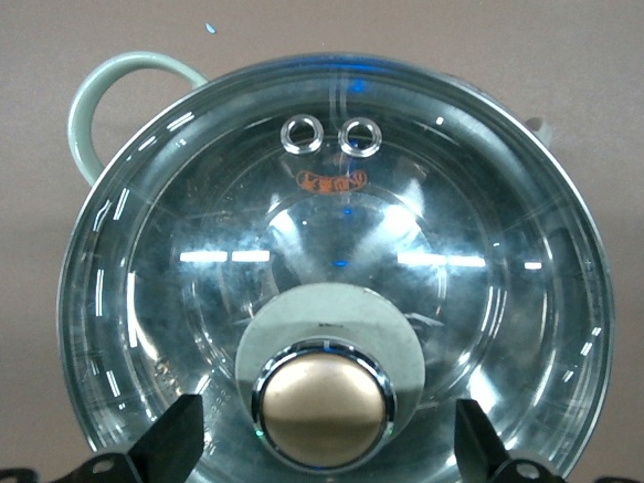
Could you tell me how far to the left or right the lid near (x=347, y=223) is from the fingers? 0.6 cm to the right.
wrist view, fingers at the lid, up or down? Up.
In the direction the gripper is pointing, how far off is the lid? 4.9 cm.
